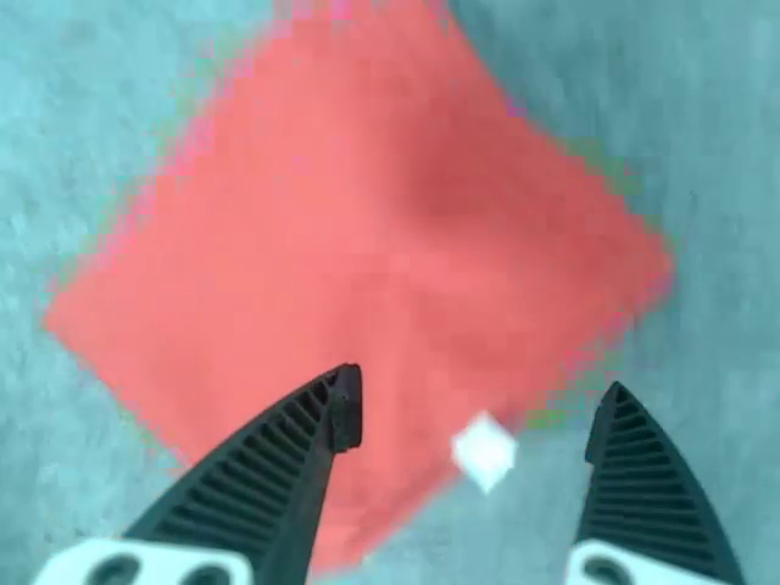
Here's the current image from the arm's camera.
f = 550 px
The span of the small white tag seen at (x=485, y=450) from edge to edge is 2.2 cm.
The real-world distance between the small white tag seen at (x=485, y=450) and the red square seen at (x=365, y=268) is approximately 8.0 cm.
